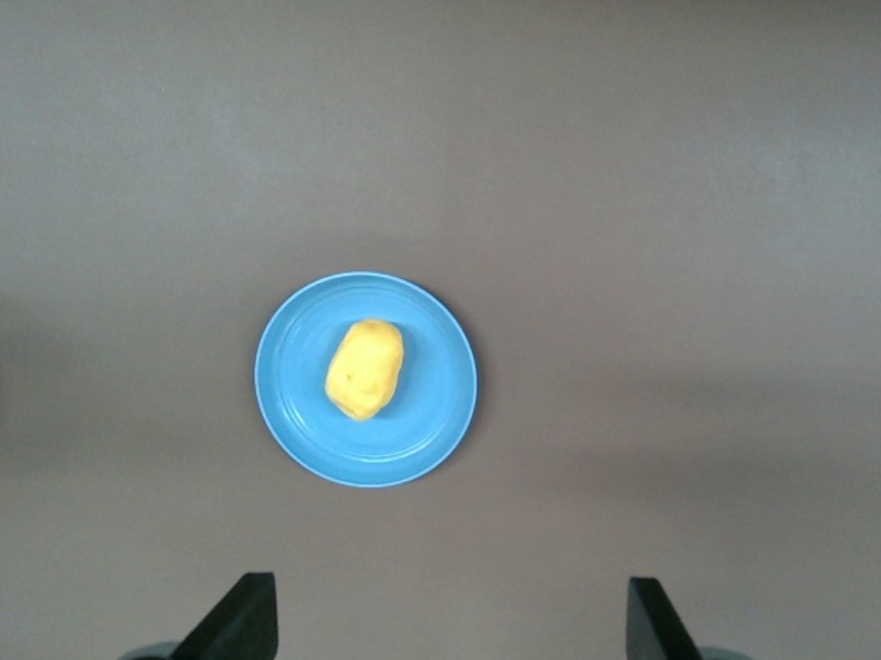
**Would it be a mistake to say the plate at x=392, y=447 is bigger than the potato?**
no

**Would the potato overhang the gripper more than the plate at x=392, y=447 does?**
no

